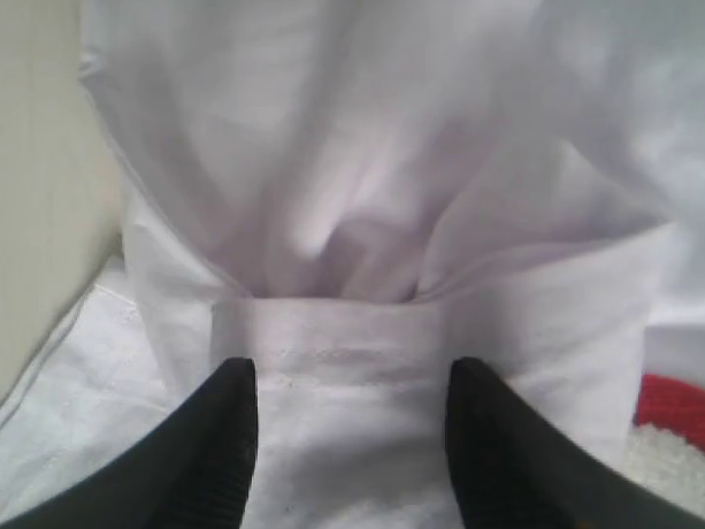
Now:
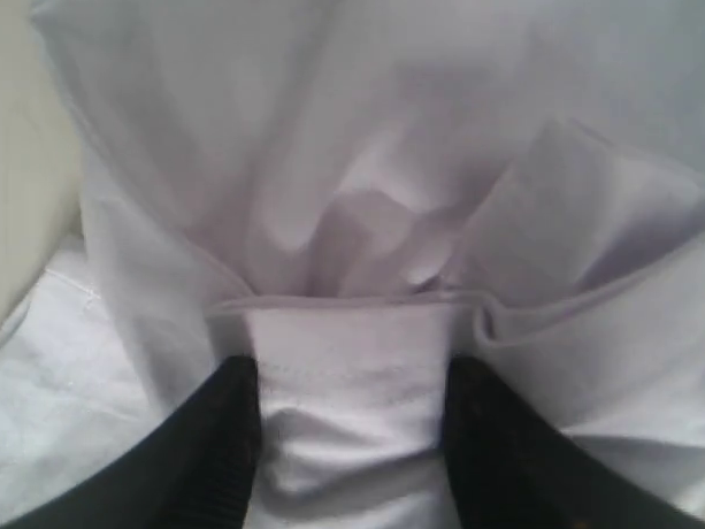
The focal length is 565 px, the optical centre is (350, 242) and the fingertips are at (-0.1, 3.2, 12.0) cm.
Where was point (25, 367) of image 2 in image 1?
[73, 370]
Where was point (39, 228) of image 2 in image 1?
[84, 250]
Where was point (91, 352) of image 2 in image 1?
[131, 355]
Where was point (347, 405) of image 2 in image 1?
[344, 393]
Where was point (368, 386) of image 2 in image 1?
[361, 377]
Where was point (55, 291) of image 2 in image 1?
[102, 304]
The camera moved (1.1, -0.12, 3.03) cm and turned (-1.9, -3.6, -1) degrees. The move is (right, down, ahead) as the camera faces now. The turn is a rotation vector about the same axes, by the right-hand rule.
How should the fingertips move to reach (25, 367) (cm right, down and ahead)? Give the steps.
Match in image 1: (73, 370)
Lens distortion: small
Without the rotation = (73, 370) rotated by (1.9, 3.6, 1) degrees = (116, 343)
Shift in x = 116 - 25 = 91 px
Pixels from centre = 116 - 350 = -234 px
Depth = (focal length · move right - pixels from centre · move ahead) / shift = (565 · 1.1 - (-234) · 3.03) / 91 = (621.5 - (-709.02)) / 91 = 1330.52 / 91 = 14.6 cm
Right of the camera = (x - centre x) · depth / focal length = (25 - 350) · 14.6 / 565 = -8.4 cm
Down from the camera = (y - centre y) · depth / focal length = (367 - 242) · 14.6 / 565 = 3.2 cm
From the fingertips = (right, down, depth) - fingertips = (-8.4, 3.2, 14.6) - (-0.1, 3.2, 12.0) = (-8.3, 0.0, 2.6) cm
Would the fingertips close on that exact spot? no
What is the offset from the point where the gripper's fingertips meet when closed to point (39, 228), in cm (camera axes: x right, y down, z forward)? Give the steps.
Match in image 1: (84, 250)
Lens distortion: small
Without the rotation = (84, 250) rotated by (1.9, 3.6, 1) degrees = (126, 227)
Shift in x = 126 - 39 = 87 px
Pixels from centre = 126 - 350 = -224 px
Depth = (focal length · move right - pixels from centre · move ahead) / shift = (565 · 1.1 - (-224) · 3.03) / 87 = (621.5 - (-678.72)) / 87 = 1300.22 / 87 = 14.9 cm
Right of the camera = (x - centre x) · depth / focal length = (39 - 350) · 14.9 / 565 = -8.2 cm
Down from the camera = (y - centre y) · depth / focal length = (228 - 242) · 14.9 / 565 = -0.4 cm
From the fingertips = (right, down, depth) - fingertips = (-8.2, -0.4, 14.9) - (-0.1, 3.2, 12.0) = (-8.1, -3.6, 2.9) cm
Would the fingertips close on that exact spot? no
